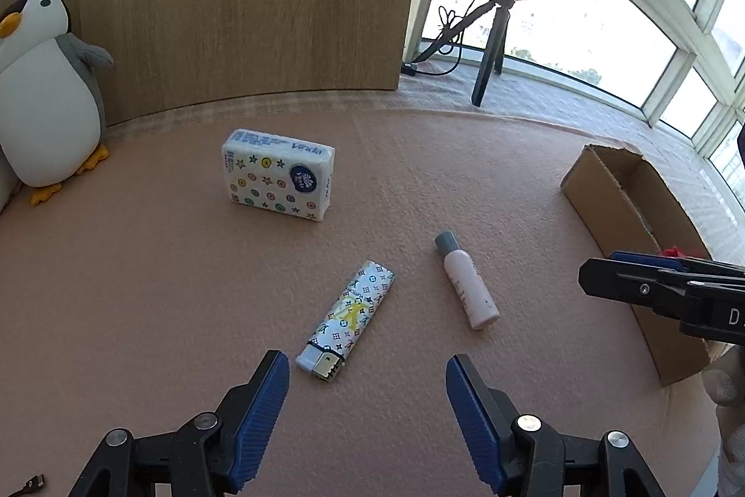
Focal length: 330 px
Q1. Taking x as the pixel column, increasing rightward, which object would argmin over x return: the small bottle @ [472, 291] or the lighter?
A1. The lighter.

Q2. Seen from behind a backlit sign showing this photo, does the small bottle @ [472, 291] appear to the right or left of the lighter?
A2. Left.

